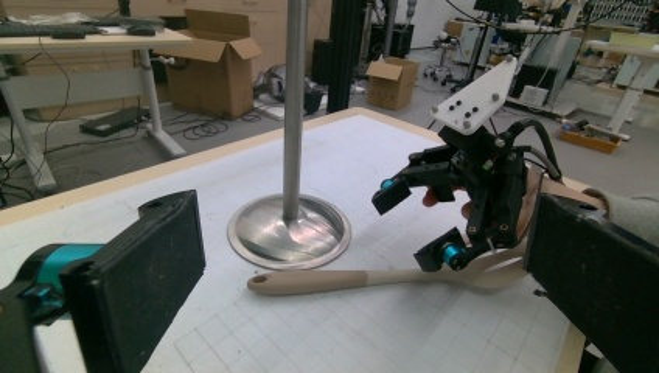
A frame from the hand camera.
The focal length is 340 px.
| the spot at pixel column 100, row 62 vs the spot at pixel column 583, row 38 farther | the spot at pixel column 583, row 38 |
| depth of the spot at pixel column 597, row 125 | 10 ft |
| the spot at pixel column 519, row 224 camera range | 1 ft |
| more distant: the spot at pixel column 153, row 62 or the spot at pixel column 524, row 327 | the spot at pixel column 153, row 62 |
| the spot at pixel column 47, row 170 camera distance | 5 ft |
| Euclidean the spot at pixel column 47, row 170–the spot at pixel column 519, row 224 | 6 ft |
